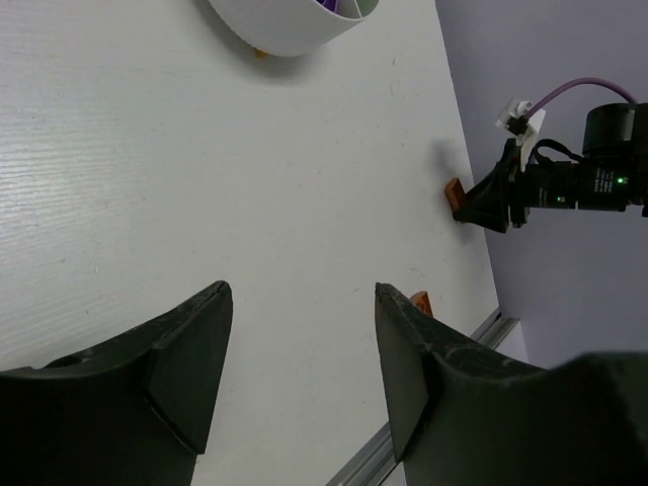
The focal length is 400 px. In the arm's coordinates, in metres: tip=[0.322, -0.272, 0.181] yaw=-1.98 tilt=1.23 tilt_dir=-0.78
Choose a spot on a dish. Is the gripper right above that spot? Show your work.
Dish: pixel (294, 25)
Going straight down, the gripper lands at: (130, 303)
Offset right in the image ≈ 0.071 m
Offset up in the image ≈ 0.208 m
Image right, in the arm's axes = (cos(yaw), sin(yaw)) = (cos(-1.98), sin(-1.98)) = (-0.398, -0.917)
Image up, in the arm's axes = (-sin(yaw), cos(yaw)) = (0.917, -0.398)
Move = offset right × image right + offset up × image up = 0.071 × (-0.398, -0.917) + 0.208 × (0.917, -0.398) = (0.162, -0.148) m
Target = tip + move = (0.322, -0.272) + (0.162, -0.148) = (0.484, -0.420) m
Distance to move = √(0.162² + (-0.148)²) = 0.219 m
Lined up (within 0.02 m)? 0.219 ≥ 0.02, so no
